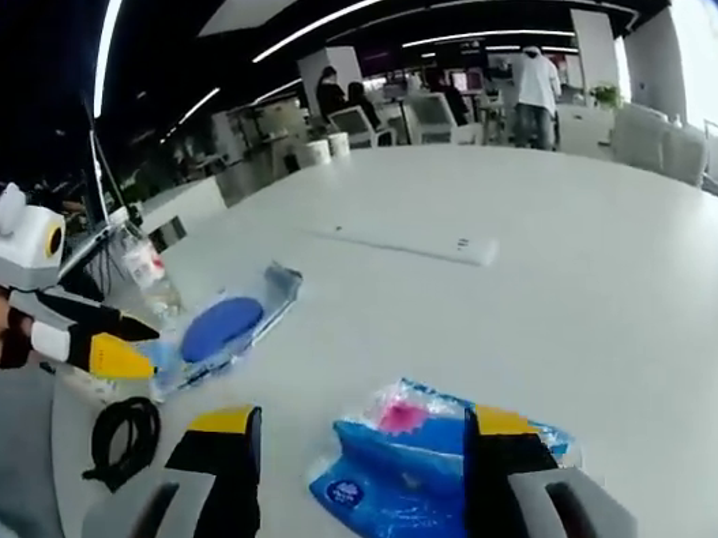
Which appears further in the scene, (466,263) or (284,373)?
(466,263)

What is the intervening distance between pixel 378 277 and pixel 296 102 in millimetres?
5282

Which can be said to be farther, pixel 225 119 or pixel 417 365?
pixel 225 119

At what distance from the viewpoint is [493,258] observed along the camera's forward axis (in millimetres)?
299

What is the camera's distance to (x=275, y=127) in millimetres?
4575

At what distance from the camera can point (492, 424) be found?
81 mm

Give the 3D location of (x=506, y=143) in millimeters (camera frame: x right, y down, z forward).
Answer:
(1416, -1233, 2337)

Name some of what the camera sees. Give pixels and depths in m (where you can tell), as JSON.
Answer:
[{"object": "cable coil", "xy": [124, 440]}, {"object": "pouch", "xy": [225, 323], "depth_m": 0.293}]

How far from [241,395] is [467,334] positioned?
0.202 m

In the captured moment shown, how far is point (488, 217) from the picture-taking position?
14.92 inches

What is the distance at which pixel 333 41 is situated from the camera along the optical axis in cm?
371.3

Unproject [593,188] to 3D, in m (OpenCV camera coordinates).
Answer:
(0.443, -0.160, 0.396)

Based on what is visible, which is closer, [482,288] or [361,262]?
[482,288]

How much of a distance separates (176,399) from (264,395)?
109 mm

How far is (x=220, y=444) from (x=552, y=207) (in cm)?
47.7

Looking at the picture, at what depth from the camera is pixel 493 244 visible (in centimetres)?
32.0

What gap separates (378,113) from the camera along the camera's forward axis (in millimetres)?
3180

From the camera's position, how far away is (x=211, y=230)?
2.164 ft
